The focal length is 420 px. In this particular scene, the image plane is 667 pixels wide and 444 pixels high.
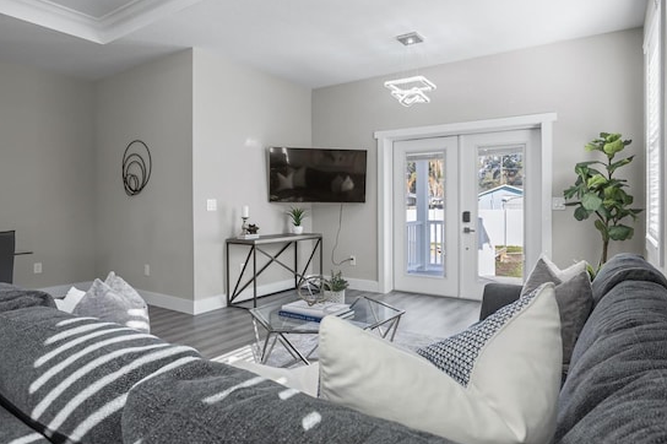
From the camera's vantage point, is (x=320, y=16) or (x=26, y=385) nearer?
(x=26, y=385)

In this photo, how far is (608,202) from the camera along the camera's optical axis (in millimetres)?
3456

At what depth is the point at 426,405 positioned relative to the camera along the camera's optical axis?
2.12 ft

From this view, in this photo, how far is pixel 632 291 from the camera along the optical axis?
1.28 m

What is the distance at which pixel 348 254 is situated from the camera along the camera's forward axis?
18.4ft

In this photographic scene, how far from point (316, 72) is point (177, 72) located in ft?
5.30

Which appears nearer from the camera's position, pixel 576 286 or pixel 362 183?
pixel 576 286

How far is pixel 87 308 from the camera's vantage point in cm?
152

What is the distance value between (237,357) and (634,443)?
295cm

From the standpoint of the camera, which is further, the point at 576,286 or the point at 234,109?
the point at 234,109

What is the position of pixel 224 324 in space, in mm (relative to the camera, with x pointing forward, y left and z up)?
(4024, 1008, -953)

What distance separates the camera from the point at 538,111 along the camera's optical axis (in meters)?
4.21

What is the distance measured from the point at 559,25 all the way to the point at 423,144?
6.18ft

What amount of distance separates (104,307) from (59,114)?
15.6 ft

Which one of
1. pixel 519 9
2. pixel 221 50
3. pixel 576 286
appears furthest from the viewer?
pixel 221 50

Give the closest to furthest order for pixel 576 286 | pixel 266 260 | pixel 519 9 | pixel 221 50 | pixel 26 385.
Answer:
1. pixel 26 385
2. pixel 576 286
3. pixel 519 9
4. pixel 221 50
5. pixel 266 260

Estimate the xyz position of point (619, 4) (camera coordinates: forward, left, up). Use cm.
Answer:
(331, -235, 178)

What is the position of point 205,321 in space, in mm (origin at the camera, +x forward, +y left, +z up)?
(4122, 1219, -951)

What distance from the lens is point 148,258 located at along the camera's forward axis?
489cm

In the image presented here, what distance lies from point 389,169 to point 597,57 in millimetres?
2489

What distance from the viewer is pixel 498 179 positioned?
463cm

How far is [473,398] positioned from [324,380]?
0.24m

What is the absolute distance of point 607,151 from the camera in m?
3.42
